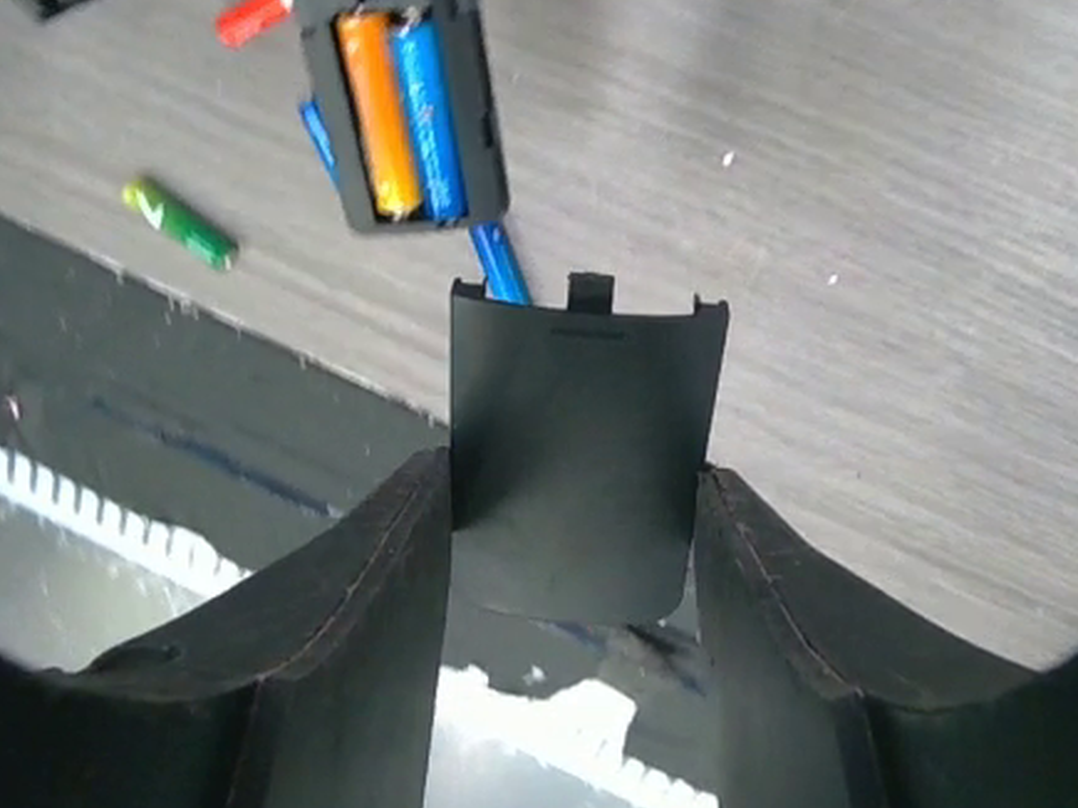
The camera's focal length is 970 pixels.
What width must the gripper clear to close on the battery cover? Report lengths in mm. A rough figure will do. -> 37 millimetres
